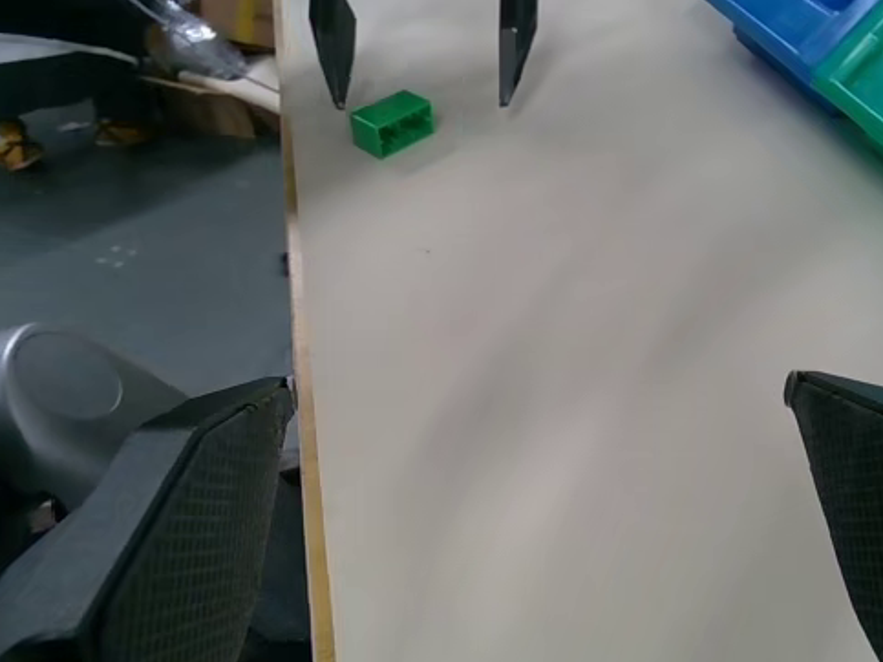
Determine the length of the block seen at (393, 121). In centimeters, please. Along its longest axis, the block seen at (393, 121) measures 3.7 centimeters.
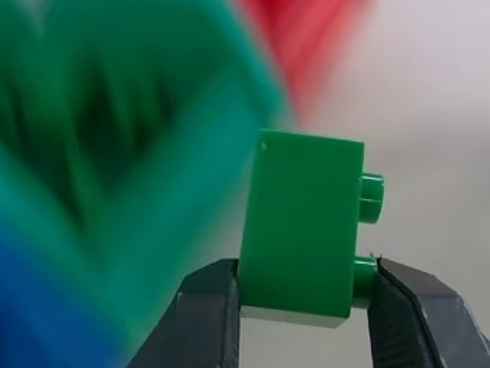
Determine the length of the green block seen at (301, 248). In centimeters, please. Along its longest axis, the green block seen at (301, 248) measures 3.2 centimeters.
